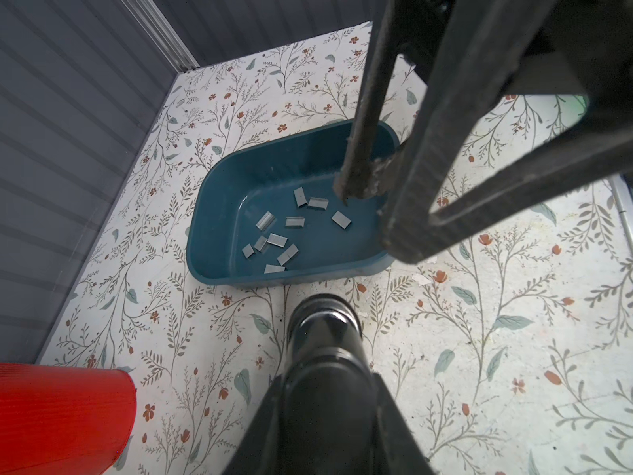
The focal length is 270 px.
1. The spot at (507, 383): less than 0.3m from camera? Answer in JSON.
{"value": true}
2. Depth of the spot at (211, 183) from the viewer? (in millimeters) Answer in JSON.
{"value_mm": 347}
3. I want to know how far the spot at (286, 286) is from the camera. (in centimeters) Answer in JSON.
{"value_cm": 31.9}
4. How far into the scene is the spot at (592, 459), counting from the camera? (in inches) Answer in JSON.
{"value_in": 7.1}
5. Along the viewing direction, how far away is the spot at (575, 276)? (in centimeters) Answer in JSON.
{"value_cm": 22.4}
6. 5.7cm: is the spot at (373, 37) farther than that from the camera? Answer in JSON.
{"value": true}
